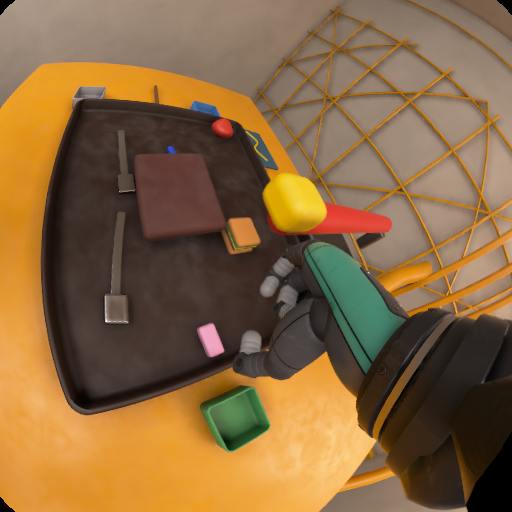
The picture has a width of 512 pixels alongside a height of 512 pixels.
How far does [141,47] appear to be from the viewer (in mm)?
909

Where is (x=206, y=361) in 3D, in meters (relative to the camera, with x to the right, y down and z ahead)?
(-0.060, 0.129, 0.232)

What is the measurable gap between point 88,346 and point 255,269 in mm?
261

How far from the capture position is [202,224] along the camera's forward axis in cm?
27.7

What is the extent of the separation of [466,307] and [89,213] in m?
1.511

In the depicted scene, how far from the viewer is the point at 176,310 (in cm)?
23.9

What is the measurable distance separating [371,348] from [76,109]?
0.491 meters

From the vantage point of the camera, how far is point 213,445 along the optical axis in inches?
7.34

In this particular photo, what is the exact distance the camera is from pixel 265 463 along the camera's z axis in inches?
7.93

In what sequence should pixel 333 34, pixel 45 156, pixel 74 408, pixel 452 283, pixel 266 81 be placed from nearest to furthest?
pixel 74 408 → pixel 45 156 → pixel 452 283 → pixel 333 34 → pixel 266 81

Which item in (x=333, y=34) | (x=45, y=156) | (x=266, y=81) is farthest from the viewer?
(x=266, y=81)

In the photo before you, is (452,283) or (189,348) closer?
(189,348)

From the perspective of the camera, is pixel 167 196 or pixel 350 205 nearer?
pixel 167 196

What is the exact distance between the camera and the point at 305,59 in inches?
50.45

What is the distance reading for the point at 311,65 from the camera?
1.258 meters

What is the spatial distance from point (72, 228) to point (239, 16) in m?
2.041

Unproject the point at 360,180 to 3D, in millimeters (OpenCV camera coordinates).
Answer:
(674, -487, 1195)

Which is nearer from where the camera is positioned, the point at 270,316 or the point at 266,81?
the point at 270,316

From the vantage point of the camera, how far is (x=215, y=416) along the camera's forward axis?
8.11 inches

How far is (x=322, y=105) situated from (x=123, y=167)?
1616 millimetres

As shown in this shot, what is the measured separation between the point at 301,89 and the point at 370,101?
66.9cm

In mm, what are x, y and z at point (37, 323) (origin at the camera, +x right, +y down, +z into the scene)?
(-242, 75, 136)

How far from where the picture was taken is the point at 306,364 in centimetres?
10.1
